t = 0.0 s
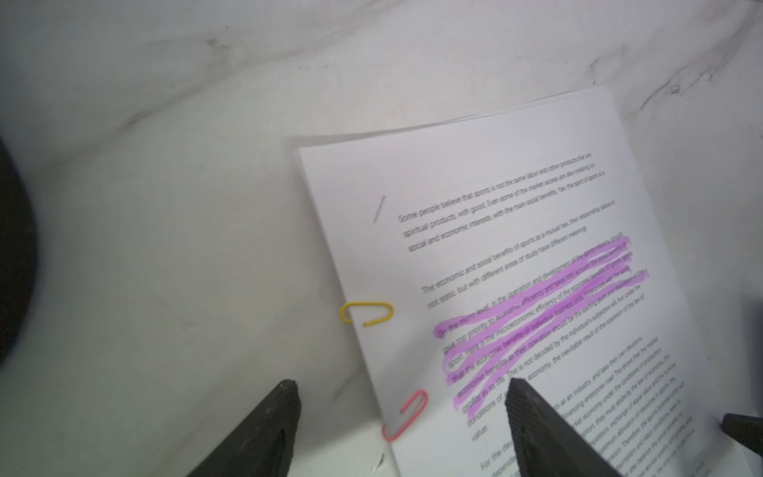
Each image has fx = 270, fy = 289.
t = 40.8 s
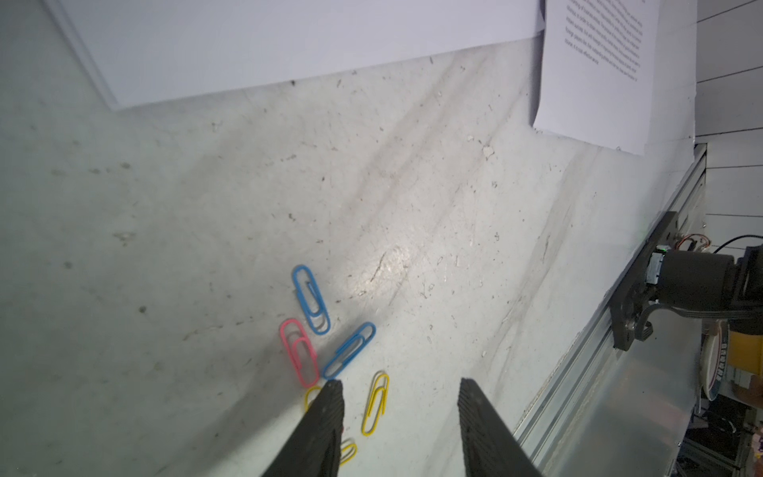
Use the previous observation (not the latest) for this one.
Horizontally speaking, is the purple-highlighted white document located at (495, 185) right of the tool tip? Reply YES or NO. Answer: YES
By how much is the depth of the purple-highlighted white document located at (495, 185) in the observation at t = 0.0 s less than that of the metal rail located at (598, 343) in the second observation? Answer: 139 mm
